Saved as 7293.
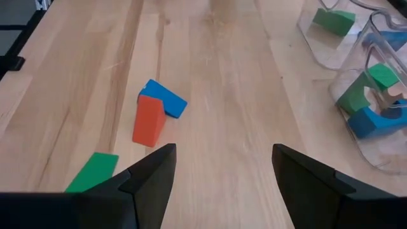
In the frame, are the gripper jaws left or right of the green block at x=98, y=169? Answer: right
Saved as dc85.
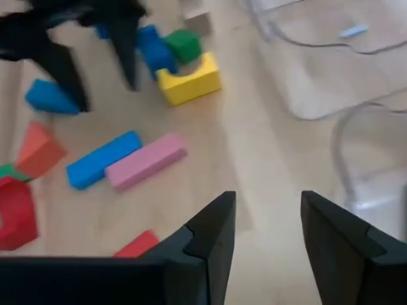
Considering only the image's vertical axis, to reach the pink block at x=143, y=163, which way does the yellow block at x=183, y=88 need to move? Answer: down
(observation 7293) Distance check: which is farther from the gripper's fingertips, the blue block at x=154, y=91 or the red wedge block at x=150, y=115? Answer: the blue block
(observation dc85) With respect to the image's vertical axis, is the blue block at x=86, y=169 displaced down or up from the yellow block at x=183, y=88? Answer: down
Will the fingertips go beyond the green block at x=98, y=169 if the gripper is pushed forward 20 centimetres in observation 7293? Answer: yes
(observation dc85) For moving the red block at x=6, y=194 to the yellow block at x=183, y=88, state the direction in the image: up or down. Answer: up
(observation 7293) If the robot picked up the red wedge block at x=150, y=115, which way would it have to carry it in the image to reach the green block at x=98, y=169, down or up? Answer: down
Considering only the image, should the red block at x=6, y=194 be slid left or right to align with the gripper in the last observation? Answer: right
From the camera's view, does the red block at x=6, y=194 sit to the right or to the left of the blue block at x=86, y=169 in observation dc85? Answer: left
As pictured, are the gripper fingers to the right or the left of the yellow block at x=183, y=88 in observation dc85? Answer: right
